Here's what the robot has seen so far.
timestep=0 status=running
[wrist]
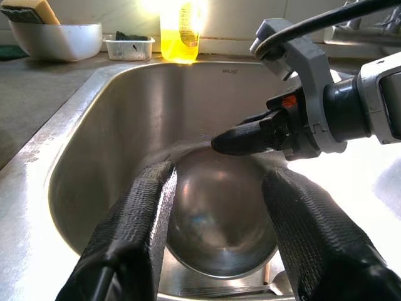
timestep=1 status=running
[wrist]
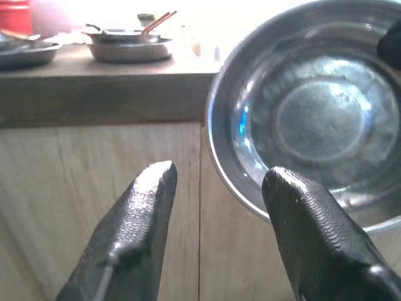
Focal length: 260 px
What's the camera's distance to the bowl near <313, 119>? 7.6 inches
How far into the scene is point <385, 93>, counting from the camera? 6.8 inches
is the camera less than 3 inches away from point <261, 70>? No
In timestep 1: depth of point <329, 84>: 7.4 inches
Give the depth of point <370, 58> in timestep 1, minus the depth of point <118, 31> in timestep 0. -12.7 inches
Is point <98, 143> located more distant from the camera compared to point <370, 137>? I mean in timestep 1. Yes
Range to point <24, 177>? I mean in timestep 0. 6.0 inches
